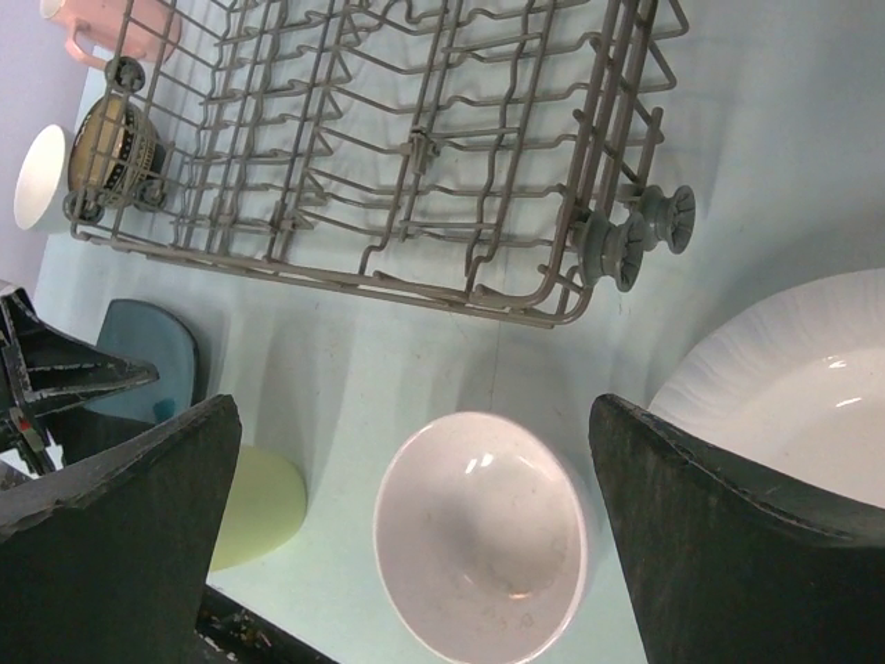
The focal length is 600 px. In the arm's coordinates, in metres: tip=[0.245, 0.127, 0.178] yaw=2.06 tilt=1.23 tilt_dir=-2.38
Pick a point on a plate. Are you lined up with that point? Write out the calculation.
Plate: at (838, 386)
Spot straight below the gripper: (637, 440)
Gap right in the picture ≈ 0.084 m
Gap up in the picture ≈ 0.014 m
Picture right, in the arm's axes = (cos(yaw), sin(yaw)) = (cos(2.06), sin(2.06)) = (-0.470, 0.883)
Picture up, in the arm's axes = (-sin(yaw), cos(yaw)) = (-0.883, -0.470)
Move = gap right · picture right + gap up · picture up = 0.084 · (-0.470, 0.883) + 0.014 · (-0.883, -0.470) = (-0.052, 0.068) m
New position = tip + move = (0.245, 0.127) + (-0.052, 0.068) = (0.193, 0.195) m
Length of the move = √((-0.052)² + 0.068²) = 0.086 m
Lined up (within 0.02 m)? 0.086 ≥ 0.02, so no
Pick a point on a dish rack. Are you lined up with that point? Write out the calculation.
Dish rack: at (411, 141)
Spot straight below the gripper: (637, 440)
Gap right in the picture ≈ -0.124 m
Gap up in the picture ≈ 0.201 m
Picture right, in the arm's axes = (cos(yaw), sin(yaw)) = (cos(2.06), sin(2.06)) = (-0.470, 0.883)
Picture up, in the arm's axes = (-sin(yaw), cos(yaw)) = (-0.883, -0.470)
Move = gap right · picture right + gap up · picture up = -0.124 · (-0.470, 0.883) + 0.201 · (-0.883, -0.470) = (-0.119, -0.204) m
New position = tip + move = (0.245, 0.127) + (-0.119, -0.204) = (0.126, -0.077) m
Length of the move = √((-0.119)² + (-0.204)²) = 0.236 m
Lined up (within 0.02 m)? 0.236 ≥ 0.02, so no
